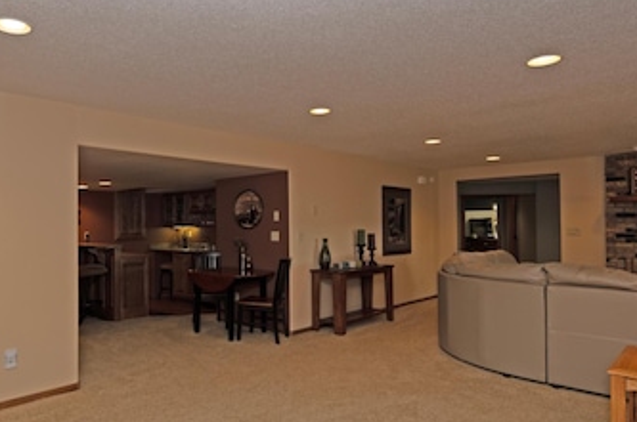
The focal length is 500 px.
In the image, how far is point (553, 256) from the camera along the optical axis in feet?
29.2

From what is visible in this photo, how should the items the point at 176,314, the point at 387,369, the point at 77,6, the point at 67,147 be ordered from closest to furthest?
the point at 77,6 → the point at 67,147 → the point at 387,369 → the point at 176,314

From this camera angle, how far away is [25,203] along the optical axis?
10.2ft

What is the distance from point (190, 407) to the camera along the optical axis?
3161mm

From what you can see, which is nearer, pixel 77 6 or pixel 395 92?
pixel 77 6

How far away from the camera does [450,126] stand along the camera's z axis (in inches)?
184

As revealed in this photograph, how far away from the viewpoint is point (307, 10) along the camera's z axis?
6.76 ft

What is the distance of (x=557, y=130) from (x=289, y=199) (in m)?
2.61

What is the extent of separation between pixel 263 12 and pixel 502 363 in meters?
3.38

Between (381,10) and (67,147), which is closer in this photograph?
(381,10)

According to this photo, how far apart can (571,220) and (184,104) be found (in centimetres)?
583

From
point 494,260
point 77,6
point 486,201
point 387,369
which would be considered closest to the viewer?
point 77,6

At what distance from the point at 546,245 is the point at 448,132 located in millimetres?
4955

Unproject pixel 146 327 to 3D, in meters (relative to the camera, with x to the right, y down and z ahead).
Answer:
(-2.02, 1.36, 5.57)

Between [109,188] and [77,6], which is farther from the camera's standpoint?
[109,188]

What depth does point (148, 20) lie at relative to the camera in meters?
2.04

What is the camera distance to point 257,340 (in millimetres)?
5052

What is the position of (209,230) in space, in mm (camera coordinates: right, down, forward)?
(-1729, 301, 7589)

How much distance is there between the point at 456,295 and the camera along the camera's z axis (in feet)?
15.3

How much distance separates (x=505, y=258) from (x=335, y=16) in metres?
4.13

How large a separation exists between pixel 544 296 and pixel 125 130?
3391 mm

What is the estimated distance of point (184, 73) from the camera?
2773 millimetres

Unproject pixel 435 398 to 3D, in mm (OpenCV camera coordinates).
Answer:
(762, 1286, 3584)
